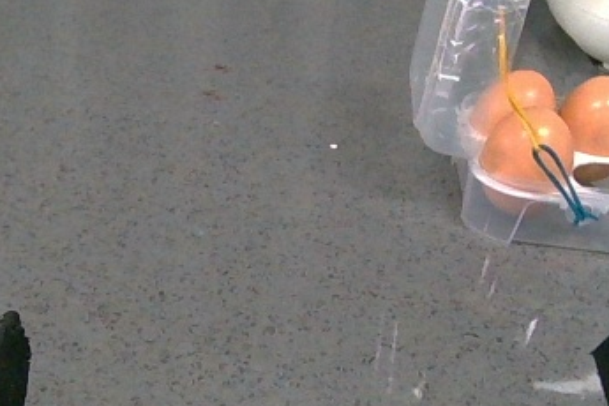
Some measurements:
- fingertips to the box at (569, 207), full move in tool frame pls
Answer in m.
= right by 0.138, down by 0.098, forward by 0.197
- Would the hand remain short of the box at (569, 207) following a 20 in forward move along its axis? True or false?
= False
